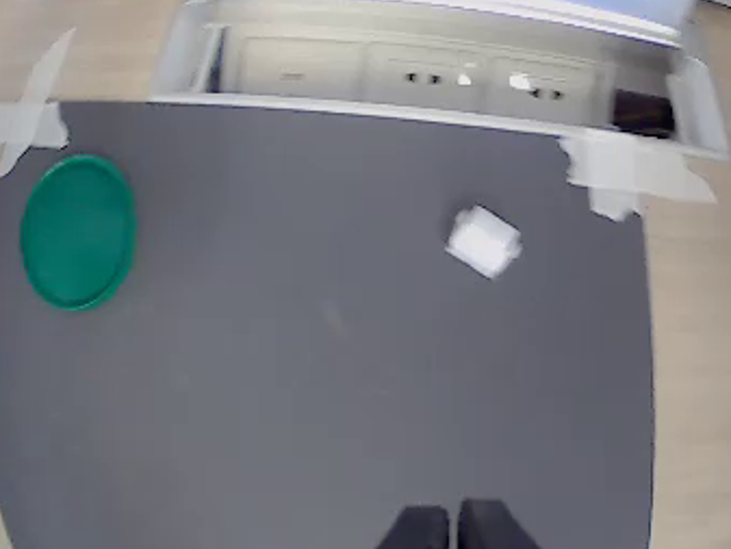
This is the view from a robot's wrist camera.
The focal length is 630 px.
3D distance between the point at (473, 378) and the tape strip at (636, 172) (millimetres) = 147
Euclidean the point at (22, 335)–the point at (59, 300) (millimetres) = 41
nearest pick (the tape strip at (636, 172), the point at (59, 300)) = point at (59, 300)
